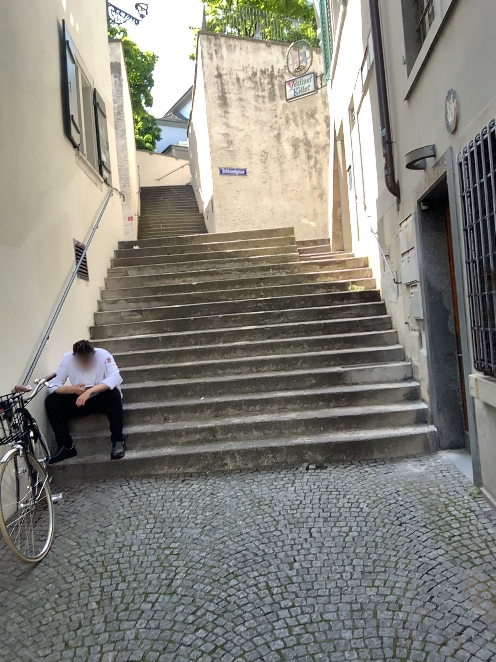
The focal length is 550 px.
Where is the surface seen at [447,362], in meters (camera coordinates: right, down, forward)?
(1.69, 0.28, 4.71)

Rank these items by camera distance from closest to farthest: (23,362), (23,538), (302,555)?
(302,555), (23,538), (23,362)

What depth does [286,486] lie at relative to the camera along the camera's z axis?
13.8 feet

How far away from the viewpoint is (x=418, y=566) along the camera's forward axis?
288 centimetres

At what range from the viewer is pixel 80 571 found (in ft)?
10.3

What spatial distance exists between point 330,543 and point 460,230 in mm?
1999

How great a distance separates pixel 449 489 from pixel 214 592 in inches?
73.2

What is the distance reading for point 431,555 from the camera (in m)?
2.96

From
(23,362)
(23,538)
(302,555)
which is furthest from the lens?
(23,362)

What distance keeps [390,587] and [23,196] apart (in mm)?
4130

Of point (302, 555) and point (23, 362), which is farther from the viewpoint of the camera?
point (23, 362)

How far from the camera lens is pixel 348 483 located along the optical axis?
4.11 metres

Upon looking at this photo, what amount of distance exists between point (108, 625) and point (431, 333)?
3448 millimetres

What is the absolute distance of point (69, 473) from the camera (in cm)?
472

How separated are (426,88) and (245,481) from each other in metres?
3.27

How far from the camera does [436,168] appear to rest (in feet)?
12.8

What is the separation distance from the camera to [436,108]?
380 centimetres

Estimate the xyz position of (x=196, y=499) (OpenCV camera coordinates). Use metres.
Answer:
(-0.39, 1.26, 4.08)

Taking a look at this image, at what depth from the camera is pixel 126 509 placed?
3971 millimetres

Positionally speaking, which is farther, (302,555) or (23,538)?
(23,538)

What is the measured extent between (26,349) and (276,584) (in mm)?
3001

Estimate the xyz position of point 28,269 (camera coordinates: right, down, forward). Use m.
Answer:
(-1.92, -0.52, 4.80)
